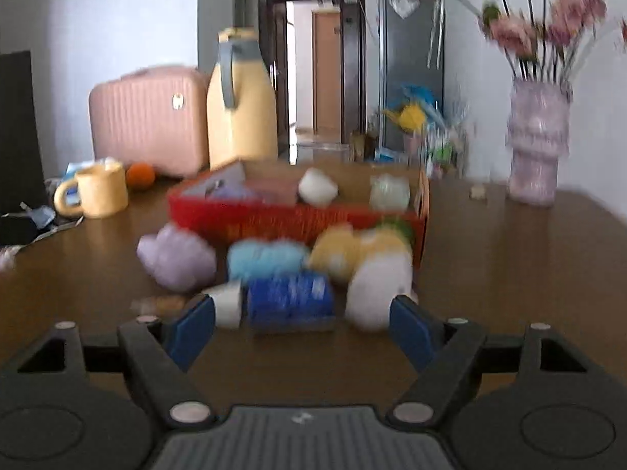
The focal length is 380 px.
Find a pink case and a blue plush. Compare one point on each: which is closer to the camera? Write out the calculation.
Pink case: pixel (148, 116), depth ≈ 76.8 cm
Blue plush: pixel (253, 259), depth ≈ 38.6 cm
Depths: 38.6 < 76.8
Answer: blue plush
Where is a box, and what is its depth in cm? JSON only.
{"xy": [225, 222], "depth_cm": 47.6}
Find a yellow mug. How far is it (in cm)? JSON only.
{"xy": [100, 183], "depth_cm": 59.7}
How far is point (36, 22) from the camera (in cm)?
294.9
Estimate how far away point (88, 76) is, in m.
3.047
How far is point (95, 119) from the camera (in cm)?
78.8
